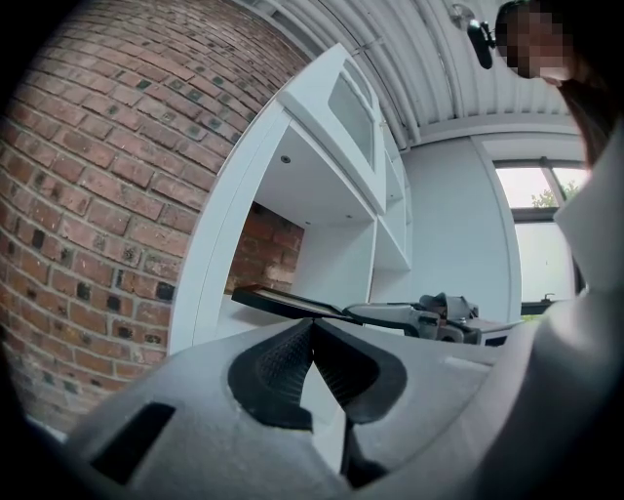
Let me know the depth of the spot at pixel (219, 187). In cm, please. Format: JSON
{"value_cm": 9.2}
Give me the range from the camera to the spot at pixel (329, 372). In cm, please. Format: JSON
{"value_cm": 8.2}
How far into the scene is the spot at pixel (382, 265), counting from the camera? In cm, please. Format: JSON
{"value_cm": 83.4}
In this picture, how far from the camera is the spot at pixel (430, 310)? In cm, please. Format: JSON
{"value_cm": 15.0}
